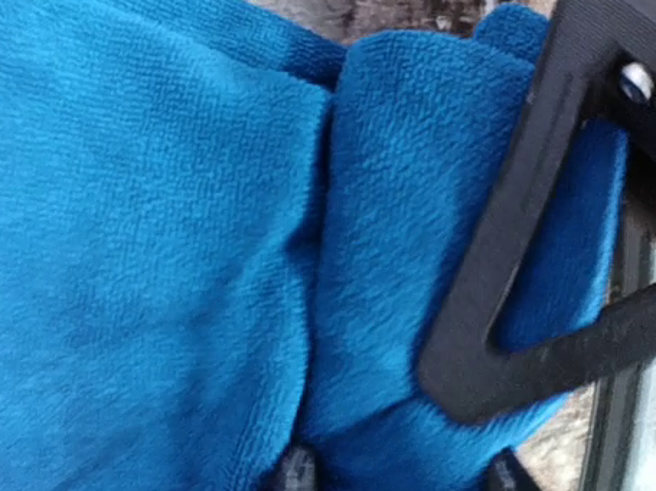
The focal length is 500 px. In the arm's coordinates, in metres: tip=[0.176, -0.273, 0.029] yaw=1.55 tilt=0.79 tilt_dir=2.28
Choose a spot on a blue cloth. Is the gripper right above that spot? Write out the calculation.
Blue cloth: pixel (208, 209)
Spot straight below the gripper: (394, 462)
Error right in the image ≈ -0.032 m
Error up in the image ≈ 0.053 m
Image right, in the arm's axes = (cos(yaw), sin(yaw)) = (cos(1.55), sin(1.55)) = (0.021, 1.000)
Image up, in the arm's axes = (-sin(yaw), cos(yaw)) = (-1.000, 0.021)
Move = error right * image right + error up * image up = -0.032 * (0.021, 1.000) + 0.053 * (-1.000, 0.021) = (-0.054, -0.031) m
New position = tip + move = (0.176, -0.273) + (-0.054, -0.031) = (0.122, -0.304) m
Length of the move = sqrt((-0.054)^2 + (-0.031)^2) = 0.062 m
Lined up (within 0.02 m)? 0.062 >= 0.02, so no
